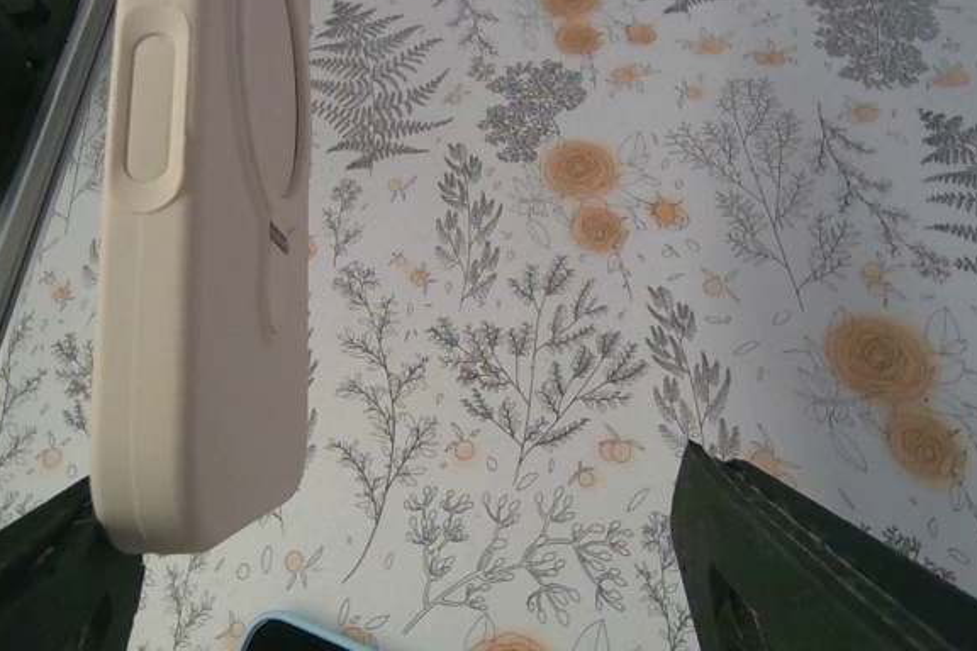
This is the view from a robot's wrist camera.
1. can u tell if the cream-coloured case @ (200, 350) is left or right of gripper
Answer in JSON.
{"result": "left"}
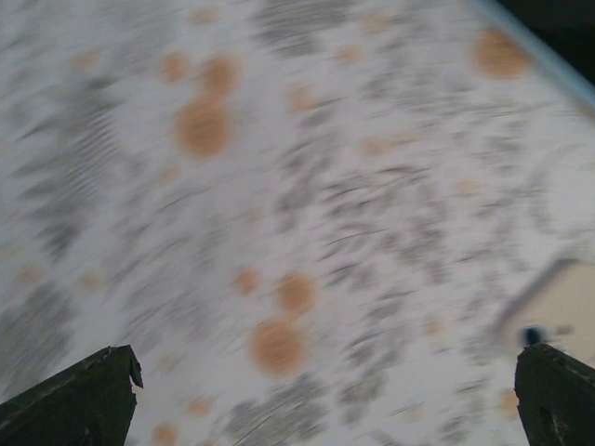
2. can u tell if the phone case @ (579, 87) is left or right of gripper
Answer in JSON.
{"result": "right"}
